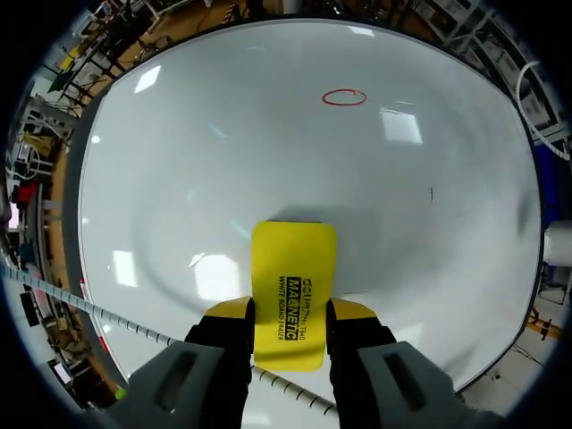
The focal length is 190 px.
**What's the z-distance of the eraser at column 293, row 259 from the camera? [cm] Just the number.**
10

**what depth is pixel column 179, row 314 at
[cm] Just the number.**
14

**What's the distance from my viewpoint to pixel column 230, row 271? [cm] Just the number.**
13

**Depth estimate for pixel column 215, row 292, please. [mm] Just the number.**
134

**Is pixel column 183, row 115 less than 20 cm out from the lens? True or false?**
true

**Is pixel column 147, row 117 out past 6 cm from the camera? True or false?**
true

